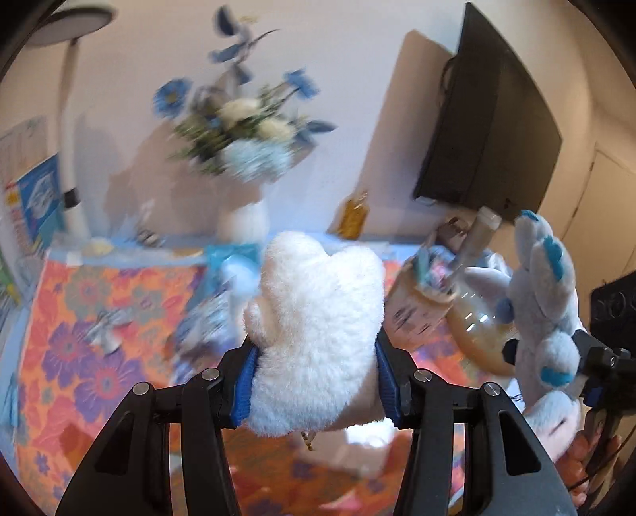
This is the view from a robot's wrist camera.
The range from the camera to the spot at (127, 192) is 36 cm.
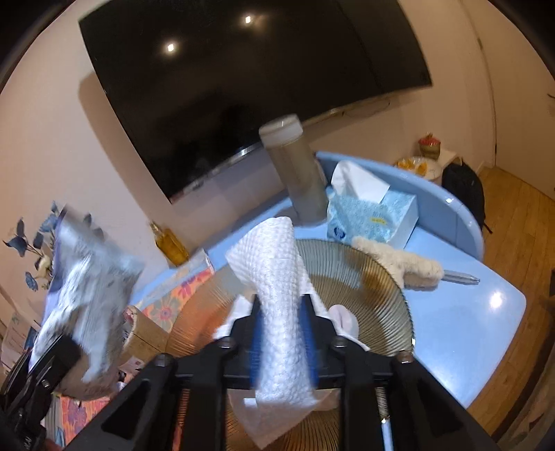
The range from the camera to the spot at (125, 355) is 18 cm.
